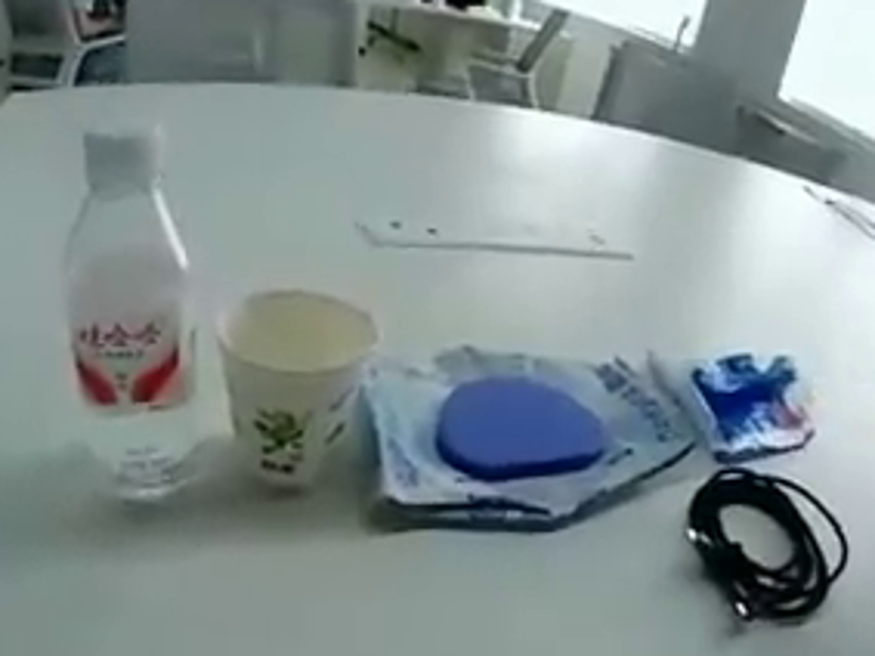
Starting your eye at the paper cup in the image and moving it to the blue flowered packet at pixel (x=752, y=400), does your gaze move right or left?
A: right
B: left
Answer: A: right
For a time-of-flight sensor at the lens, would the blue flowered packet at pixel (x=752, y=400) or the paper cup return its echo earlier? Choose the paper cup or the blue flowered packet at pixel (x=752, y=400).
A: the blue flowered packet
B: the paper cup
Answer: B: the paper cup
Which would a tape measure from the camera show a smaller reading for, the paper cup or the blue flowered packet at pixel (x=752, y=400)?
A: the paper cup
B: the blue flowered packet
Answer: A: the paper cup
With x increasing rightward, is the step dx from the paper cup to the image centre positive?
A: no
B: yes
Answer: B: yes
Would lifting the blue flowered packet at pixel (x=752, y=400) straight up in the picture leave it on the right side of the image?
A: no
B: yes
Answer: B: yes
